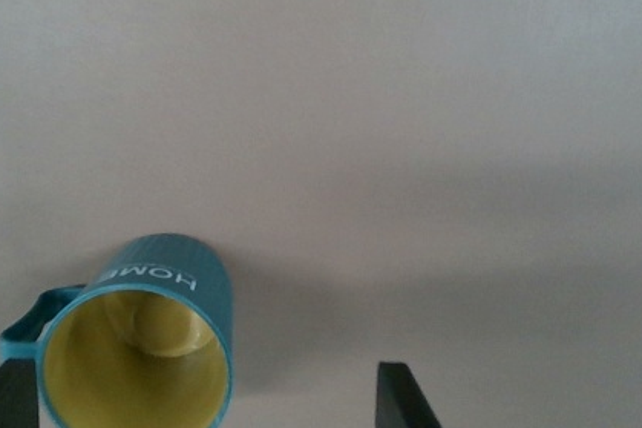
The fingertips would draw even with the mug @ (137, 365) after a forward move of 6.4 inches.
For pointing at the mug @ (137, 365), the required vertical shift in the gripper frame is down.
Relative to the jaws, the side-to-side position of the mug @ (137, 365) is 2.1 inches left.
